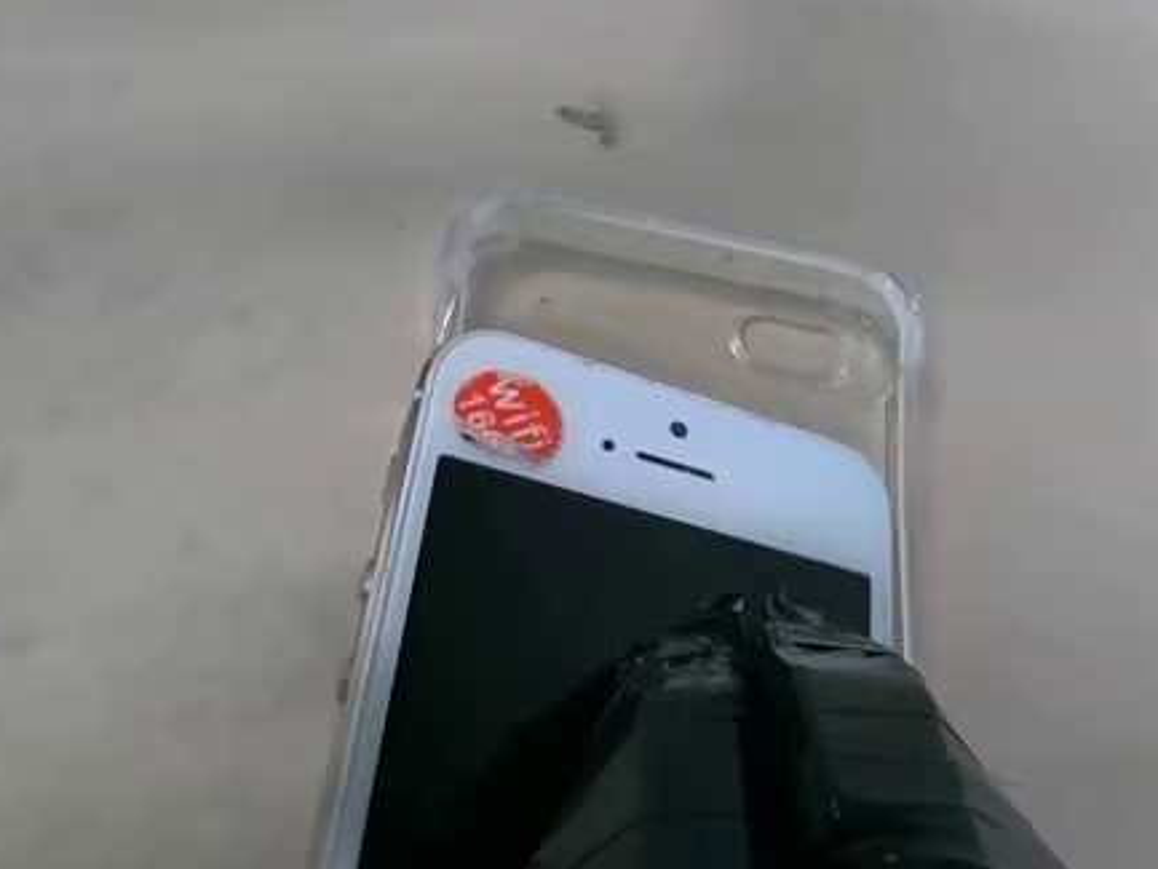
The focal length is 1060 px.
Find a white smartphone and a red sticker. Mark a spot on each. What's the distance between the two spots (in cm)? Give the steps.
White smartphone: at (579, 504), depth ≈ 10.9 cm
Red sticker: at (506, 413), depth ≈ 11.0 cm
Offset across the image ≈ 1.2 cm
Depth offset = 11.0 - 10.9 = 0.1 cm
Distance = √(offset across the image² + depth offset²) = √(1.2² + 0.1²) = 1.2 cm
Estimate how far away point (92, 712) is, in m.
0.097
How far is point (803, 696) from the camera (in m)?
0.074
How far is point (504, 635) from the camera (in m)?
0.102
